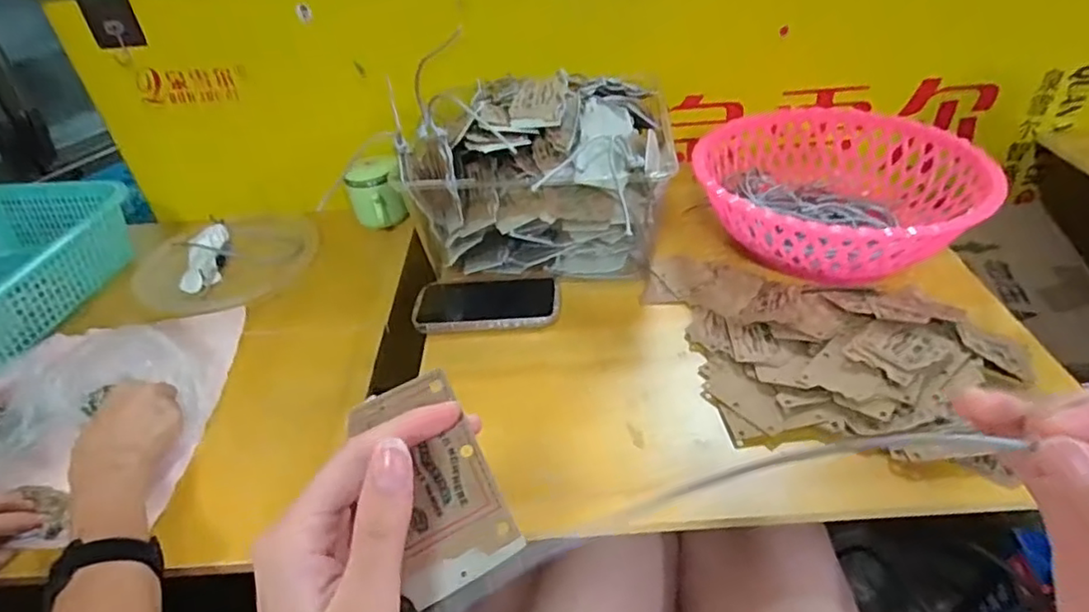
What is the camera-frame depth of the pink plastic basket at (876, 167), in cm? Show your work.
Edge pixels: (698, 183), (1008, 183)
Physical size across the line of sight ≈ 36.0 cm
Apparent size = 1008 - 698 = 310 px
Focal length ≈ 610 px
Distance from the camera = focal length × physical size / apparent size = 610 × 36.0 / 310 = 70.8 cm
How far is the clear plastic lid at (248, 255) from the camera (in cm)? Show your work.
Edge pixels: (131, 285), (318, 247)
Physical size across the line of sight ≈ 26.9 cm
Apparent size = √((318 - 131)² + (285 - 247)²) = 191 px
Distance from the camera = focal length × physical size / apparent size = 610 × 26.9 / 191 = 85.9 cm
